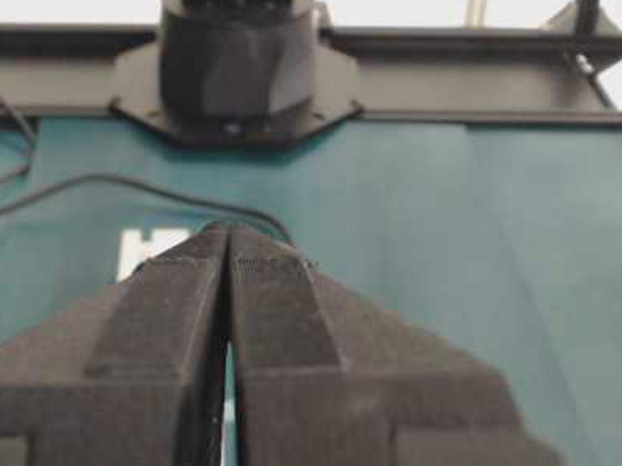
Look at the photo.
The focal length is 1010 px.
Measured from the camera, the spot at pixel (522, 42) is 96.4 centimetres away.
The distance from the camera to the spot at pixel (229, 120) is 77.8 centimetres.
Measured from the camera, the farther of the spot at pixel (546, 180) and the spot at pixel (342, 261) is the spot at pixel (546, 180).
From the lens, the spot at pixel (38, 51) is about 90.7 centimetres away.
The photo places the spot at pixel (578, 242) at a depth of 69.9 centimetres.
